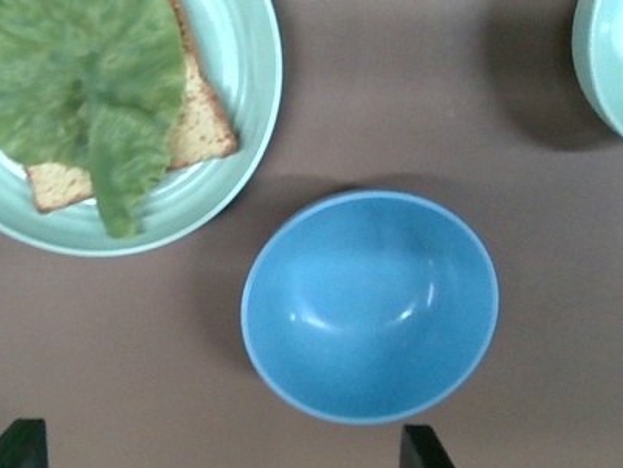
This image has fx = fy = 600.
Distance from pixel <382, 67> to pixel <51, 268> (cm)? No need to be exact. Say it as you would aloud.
Twenty-three centimetres.
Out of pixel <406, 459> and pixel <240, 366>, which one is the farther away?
Pixel <240, 366>.
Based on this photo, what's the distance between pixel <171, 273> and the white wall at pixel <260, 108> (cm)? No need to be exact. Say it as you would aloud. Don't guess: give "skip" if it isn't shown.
skip
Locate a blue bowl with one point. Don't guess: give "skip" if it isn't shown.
<369, 304>
